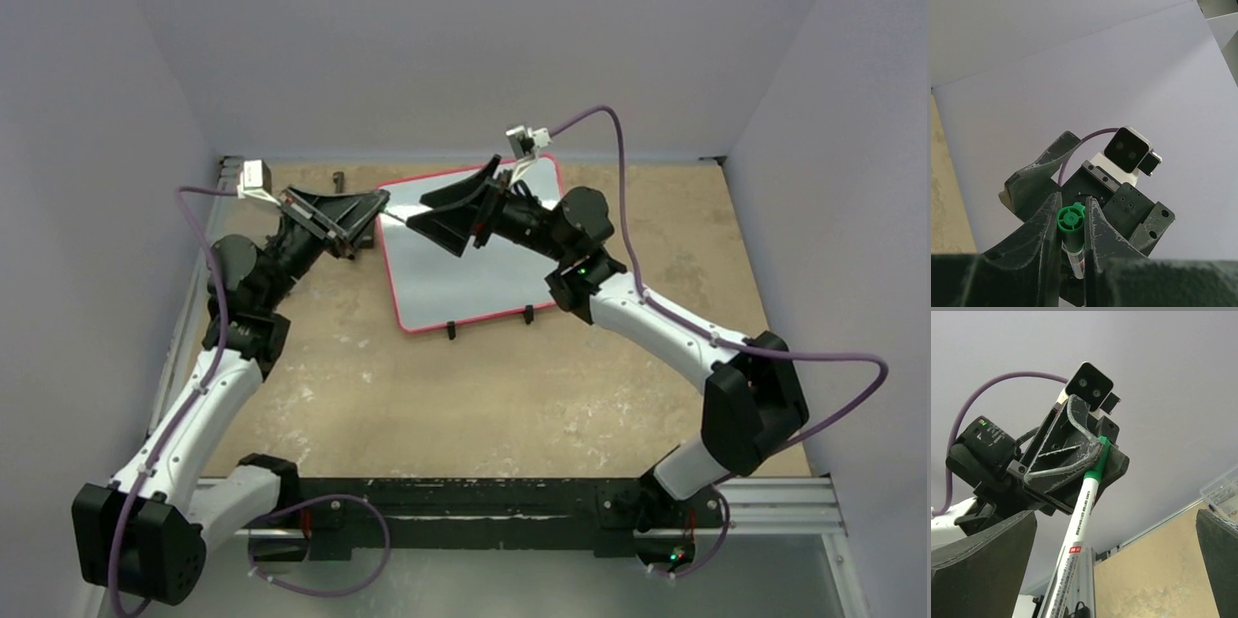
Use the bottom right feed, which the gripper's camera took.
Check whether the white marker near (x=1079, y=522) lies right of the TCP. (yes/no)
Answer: No.
